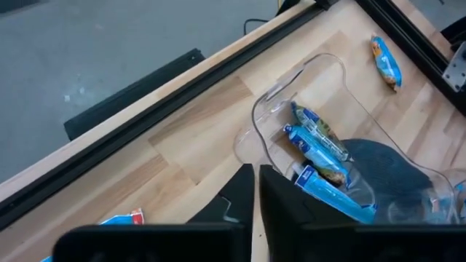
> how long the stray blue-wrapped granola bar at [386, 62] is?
11.9 cm
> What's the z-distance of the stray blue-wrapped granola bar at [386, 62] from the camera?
47.9 cm
